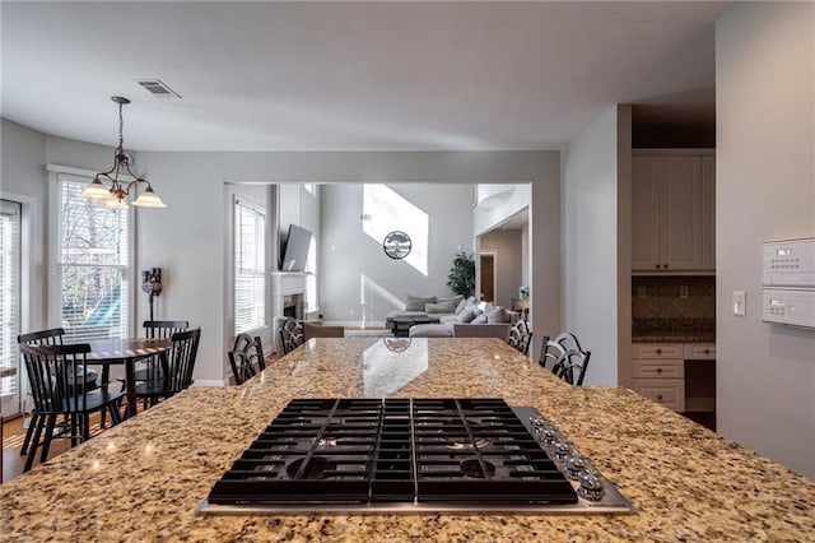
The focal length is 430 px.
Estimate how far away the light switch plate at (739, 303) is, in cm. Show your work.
Endpoints: (739, 290), (739, 316)
Real size ≈ 12.9 cm
Size in pixels = 316 − 290 = 26 px
Depth = focal length × real size ÷ size in pixels = 430 × 12.9 ÷ 26 = 213.3 cm
